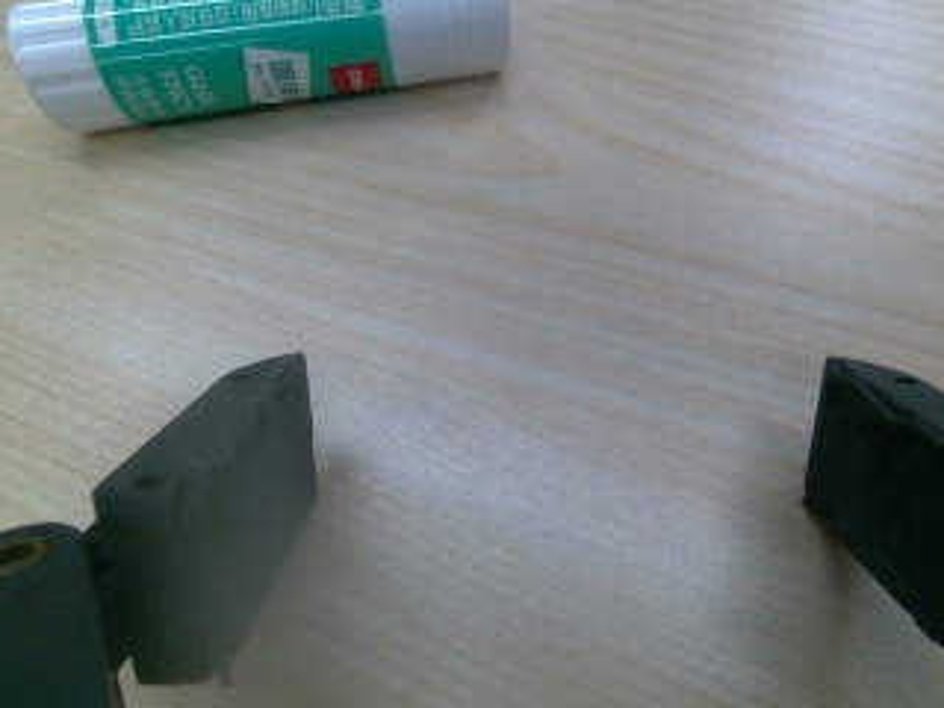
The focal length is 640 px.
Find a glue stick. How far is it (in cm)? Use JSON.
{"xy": [258, 54], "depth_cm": 12.8}
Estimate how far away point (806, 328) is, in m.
0.117
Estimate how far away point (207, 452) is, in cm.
6.0
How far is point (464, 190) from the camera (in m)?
0.133
